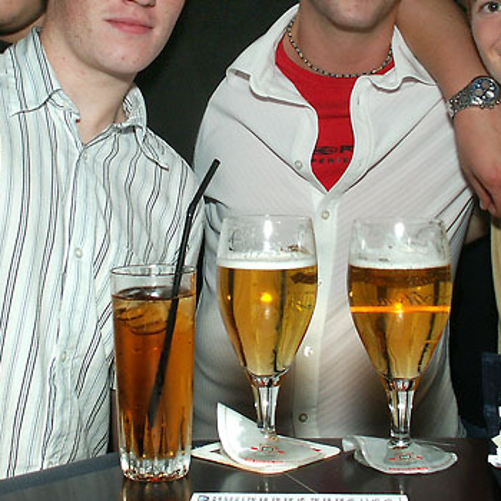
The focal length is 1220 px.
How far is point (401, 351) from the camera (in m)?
0.931
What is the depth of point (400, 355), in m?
0.931
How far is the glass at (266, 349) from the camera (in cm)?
100.0
